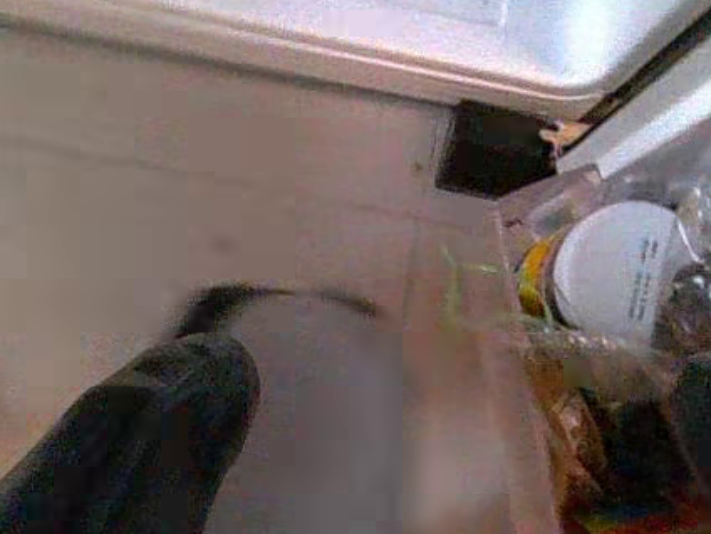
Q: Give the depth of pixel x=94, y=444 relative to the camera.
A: Depth: 67 millimetres.
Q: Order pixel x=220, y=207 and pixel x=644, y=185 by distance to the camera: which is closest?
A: It's pixel x=644, y=185.
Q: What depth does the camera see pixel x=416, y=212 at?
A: Looks like 548 millimetres.
